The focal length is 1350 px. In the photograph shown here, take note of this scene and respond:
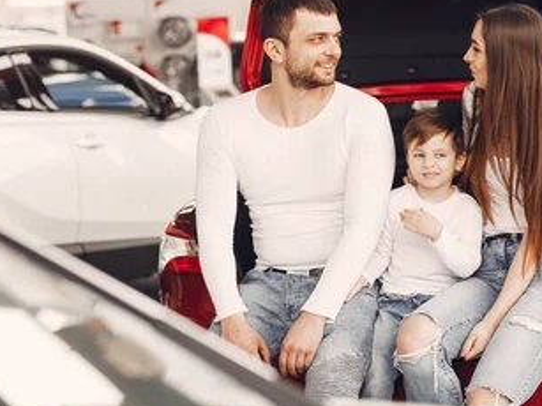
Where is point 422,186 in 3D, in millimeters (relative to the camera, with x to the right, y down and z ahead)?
(356, -39, 3145)

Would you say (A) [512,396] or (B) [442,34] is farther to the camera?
(B) [442,34]

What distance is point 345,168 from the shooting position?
320cm

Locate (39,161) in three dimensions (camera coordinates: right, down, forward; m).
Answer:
(-1.17, -0.21, 6.87)

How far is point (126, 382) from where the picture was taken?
1156 millimetres

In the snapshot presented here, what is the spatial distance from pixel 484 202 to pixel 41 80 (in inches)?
168

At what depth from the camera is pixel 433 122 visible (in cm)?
311

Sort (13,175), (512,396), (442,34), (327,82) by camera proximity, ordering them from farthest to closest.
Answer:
(13,175), (442,34), (327,82), (512,396)

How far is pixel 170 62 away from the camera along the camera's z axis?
15.5m

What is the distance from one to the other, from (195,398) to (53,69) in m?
6.12

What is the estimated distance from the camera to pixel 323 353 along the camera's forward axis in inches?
117

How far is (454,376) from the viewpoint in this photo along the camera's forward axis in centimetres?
286

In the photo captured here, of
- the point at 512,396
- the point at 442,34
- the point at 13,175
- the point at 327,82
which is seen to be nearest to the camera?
the point at 512,396

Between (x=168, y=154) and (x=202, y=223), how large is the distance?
4297mm

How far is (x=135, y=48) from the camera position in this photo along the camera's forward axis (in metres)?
15.8

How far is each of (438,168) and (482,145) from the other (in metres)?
0.14

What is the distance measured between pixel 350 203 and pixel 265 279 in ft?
1.02

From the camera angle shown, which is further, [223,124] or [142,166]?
[142,166]

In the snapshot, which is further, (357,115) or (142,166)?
(142,166)

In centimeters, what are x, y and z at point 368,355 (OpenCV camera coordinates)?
(22, 34, 302)

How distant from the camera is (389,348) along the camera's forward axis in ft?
9.98

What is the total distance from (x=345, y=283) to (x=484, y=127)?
513mm

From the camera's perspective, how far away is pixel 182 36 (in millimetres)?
15503
